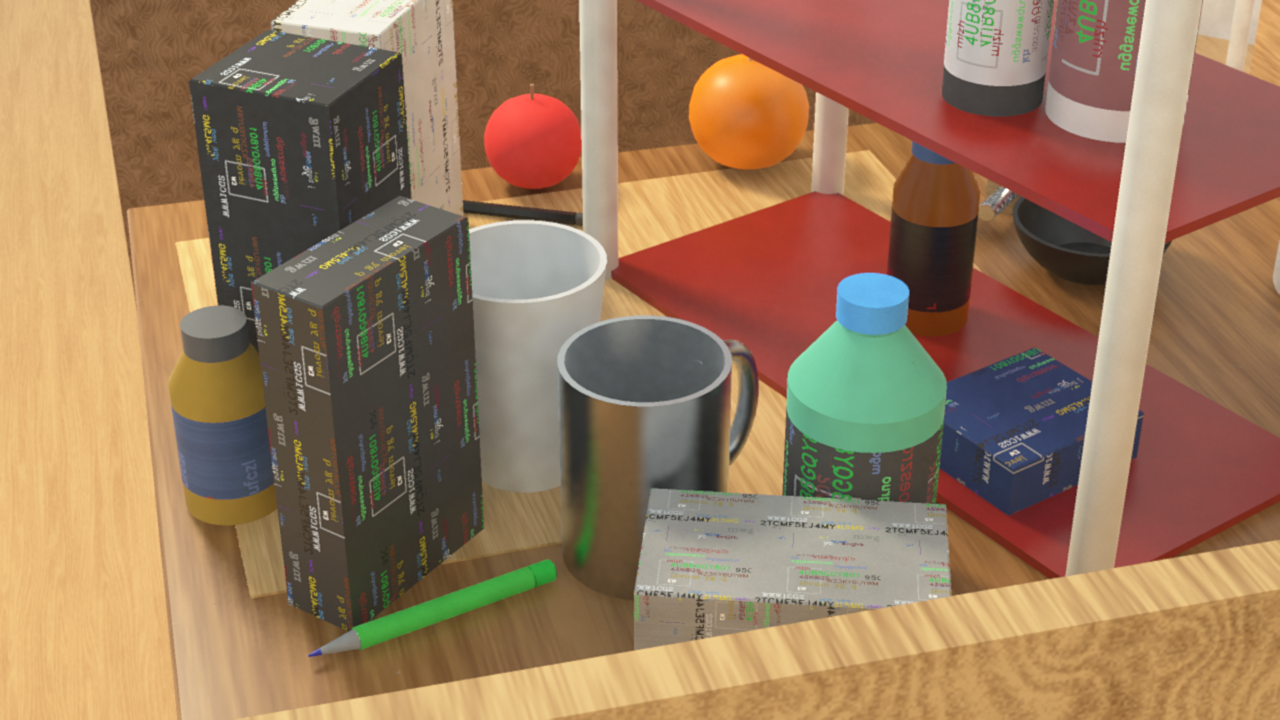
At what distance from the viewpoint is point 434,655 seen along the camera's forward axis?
0.860m

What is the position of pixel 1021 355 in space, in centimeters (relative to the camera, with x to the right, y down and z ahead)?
(19.4, -0.2, 100.7)

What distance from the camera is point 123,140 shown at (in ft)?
4.867

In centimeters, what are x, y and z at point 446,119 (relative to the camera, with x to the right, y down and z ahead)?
(-11.3, -14.0, 115.4)

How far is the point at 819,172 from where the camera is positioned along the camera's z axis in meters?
1.222

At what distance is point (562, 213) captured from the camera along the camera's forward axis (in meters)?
1.199

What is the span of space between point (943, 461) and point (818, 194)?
0.305m

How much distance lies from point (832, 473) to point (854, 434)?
0.077 feet

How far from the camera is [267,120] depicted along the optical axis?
88.4 centimetres

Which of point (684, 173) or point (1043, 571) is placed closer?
point (1043, 571)

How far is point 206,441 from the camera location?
914 mm

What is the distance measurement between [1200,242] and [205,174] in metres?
0.601

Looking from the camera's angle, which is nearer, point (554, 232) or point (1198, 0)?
point (1198, 0)

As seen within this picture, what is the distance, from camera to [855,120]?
64.53 inches

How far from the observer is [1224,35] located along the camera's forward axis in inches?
133.35

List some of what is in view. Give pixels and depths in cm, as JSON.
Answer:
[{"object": "bottle", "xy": [221, 420], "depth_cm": 90.8}, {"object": "cup", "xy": [527, 340], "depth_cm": 90.6}]

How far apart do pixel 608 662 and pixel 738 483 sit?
1.517ft

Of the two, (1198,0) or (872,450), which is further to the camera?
(872,450)
